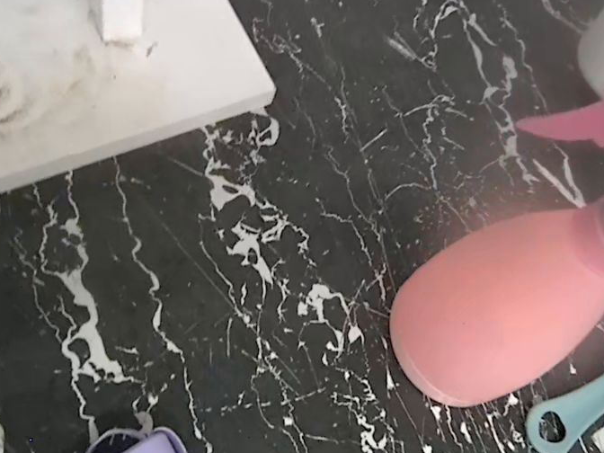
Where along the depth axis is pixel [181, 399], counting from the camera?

311 mm

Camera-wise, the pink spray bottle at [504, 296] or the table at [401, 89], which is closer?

the pink spray bottle

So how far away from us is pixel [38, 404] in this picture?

293 mm

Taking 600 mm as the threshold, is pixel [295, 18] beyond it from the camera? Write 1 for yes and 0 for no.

0

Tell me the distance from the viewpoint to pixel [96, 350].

310 mm

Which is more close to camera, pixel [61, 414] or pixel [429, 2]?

pixel [61, 414]

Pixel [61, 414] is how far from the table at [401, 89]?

297 mm

